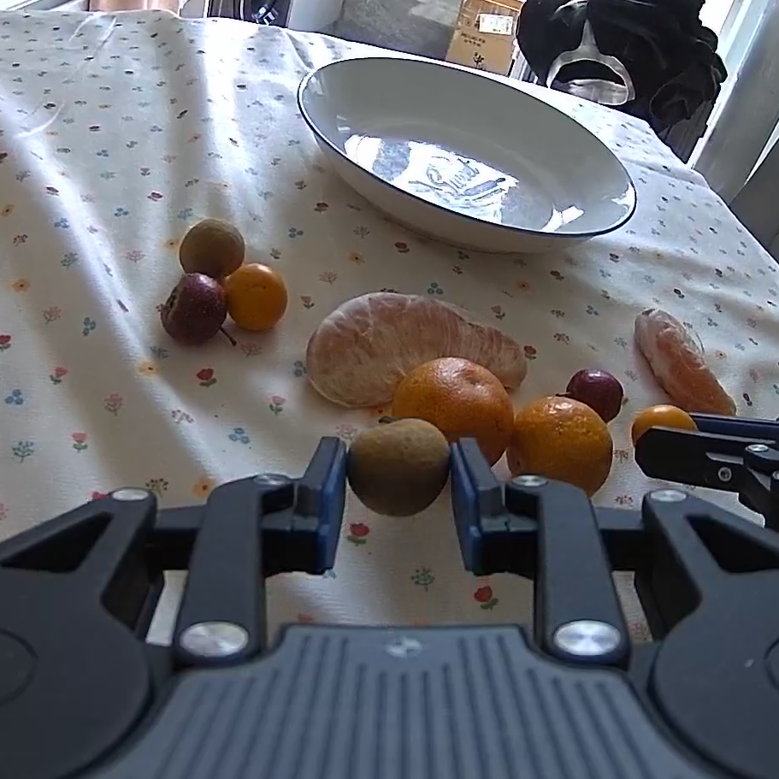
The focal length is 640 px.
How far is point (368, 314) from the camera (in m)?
0.246
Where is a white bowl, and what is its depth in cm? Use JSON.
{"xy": [458, 154], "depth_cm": 40.9}
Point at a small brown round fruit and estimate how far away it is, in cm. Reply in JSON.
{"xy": [397, 463], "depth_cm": 13.8}
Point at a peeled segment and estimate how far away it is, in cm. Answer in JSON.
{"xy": [358, 354], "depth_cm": 23.7}
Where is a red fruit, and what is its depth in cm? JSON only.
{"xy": [605, 389], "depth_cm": 25.0}
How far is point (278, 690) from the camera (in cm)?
5.1
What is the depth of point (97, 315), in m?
0.223
